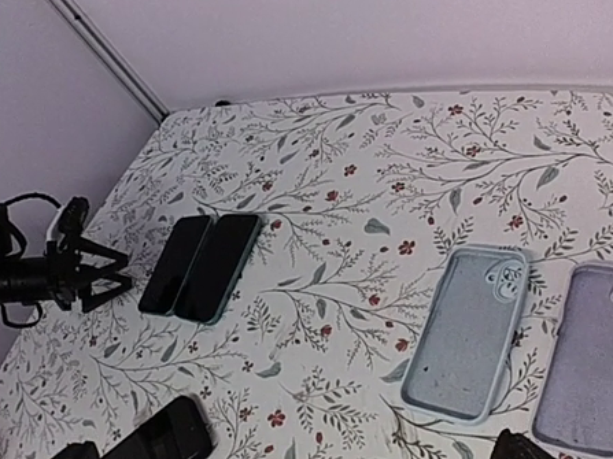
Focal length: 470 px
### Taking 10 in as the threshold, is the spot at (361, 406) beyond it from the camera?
yes

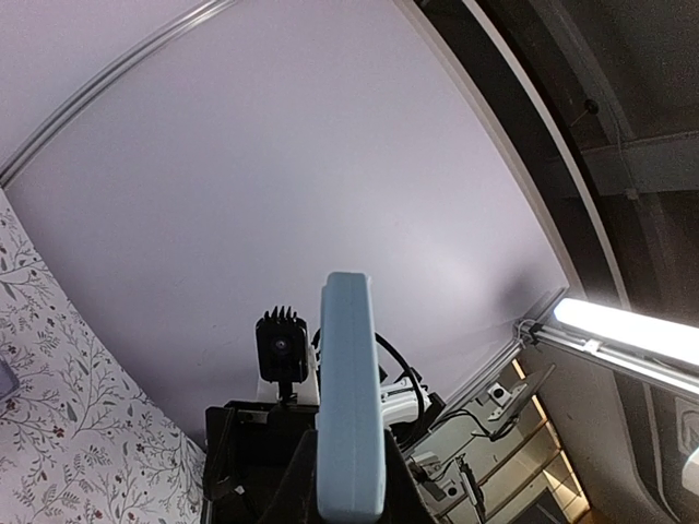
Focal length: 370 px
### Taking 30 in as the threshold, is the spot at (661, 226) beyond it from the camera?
yes

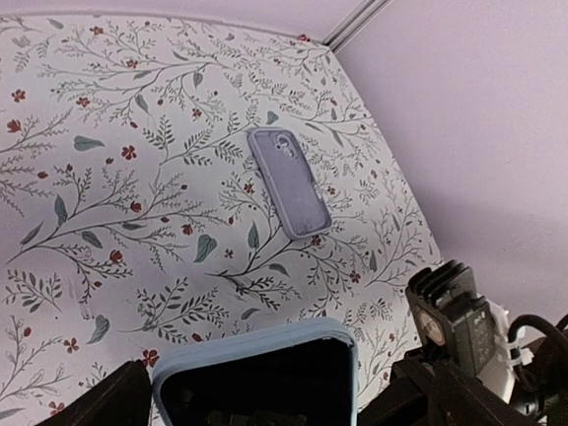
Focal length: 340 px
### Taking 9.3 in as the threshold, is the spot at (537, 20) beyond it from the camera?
yes

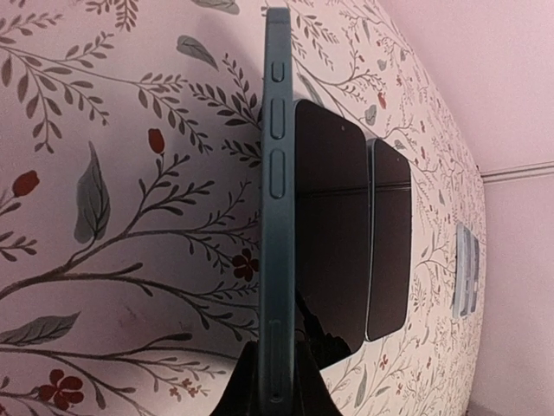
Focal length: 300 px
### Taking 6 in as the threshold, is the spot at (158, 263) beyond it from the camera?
no

